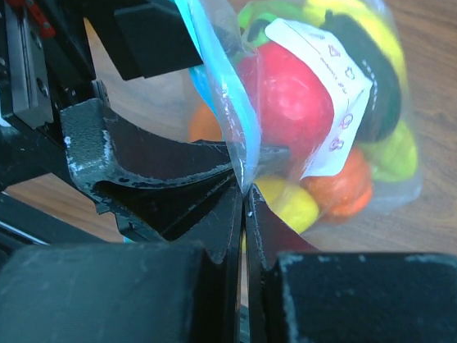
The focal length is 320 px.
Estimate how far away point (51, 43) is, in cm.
12.1
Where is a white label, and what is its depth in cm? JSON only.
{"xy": [311, 43], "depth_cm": 18.4}
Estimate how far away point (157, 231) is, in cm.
13.1
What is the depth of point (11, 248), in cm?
32.7
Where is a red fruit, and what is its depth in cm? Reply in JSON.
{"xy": [291, 101], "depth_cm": 16.4}
